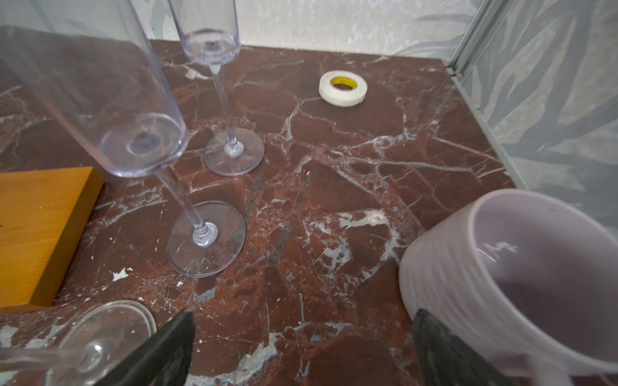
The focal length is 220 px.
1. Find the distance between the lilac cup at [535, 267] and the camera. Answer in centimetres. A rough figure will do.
roughly 15 cm
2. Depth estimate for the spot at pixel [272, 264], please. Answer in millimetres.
roughly 195 mm
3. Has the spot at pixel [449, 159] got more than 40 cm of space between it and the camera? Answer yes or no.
no
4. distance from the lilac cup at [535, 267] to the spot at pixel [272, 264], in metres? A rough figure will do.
roughly 0.20 m
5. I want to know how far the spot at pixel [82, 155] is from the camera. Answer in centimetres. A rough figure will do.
roughly 25 cm
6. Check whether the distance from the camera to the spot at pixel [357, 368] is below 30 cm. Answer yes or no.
yes
